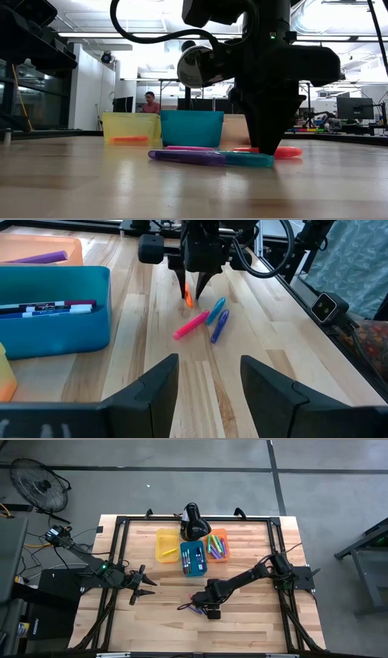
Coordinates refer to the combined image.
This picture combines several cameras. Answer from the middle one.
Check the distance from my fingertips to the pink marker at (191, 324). 8 inches
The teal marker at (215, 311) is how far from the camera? 14 inches
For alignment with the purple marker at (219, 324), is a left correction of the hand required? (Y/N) N
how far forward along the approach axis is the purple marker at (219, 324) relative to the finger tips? 9 inches
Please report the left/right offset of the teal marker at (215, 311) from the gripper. Right: 1 inch
